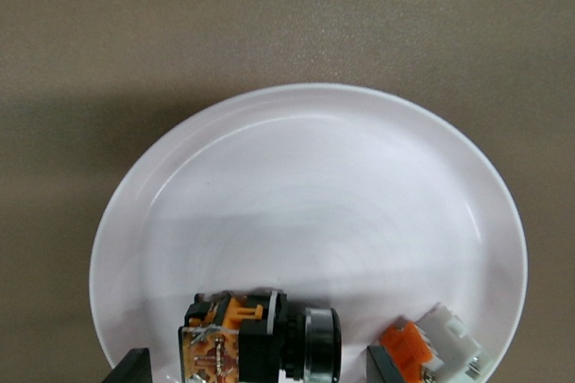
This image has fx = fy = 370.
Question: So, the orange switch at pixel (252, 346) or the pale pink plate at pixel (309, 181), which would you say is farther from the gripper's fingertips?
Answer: the pale pink plate

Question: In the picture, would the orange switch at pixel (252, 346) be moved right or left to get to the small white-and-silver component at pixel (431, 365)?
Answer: right

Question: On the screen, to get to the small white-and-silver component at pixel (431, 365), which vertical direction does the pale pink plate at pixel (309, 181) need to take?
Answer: down

